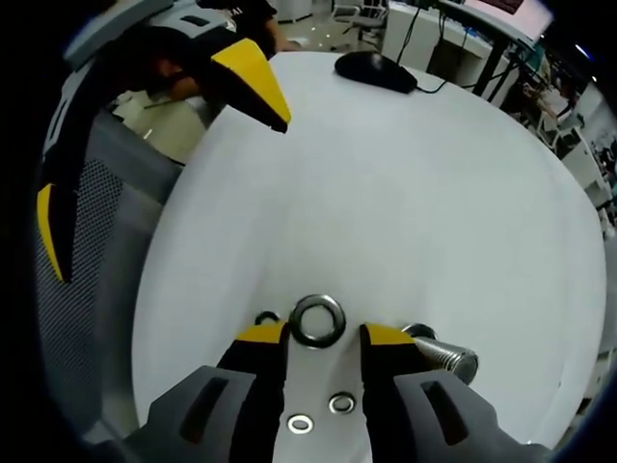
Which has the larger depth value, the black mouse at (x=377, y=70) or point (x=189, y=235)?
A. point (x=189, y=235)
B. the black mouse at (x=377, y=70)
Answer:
B
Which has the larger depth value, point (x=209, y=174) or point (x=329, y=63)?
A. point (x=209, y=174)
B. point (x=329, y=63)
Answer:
B
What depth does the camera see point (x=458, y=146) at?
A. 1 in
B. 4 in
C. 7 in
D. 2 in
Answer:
C
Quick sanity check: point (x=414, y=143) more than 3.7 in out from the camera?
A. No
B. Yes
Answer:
B
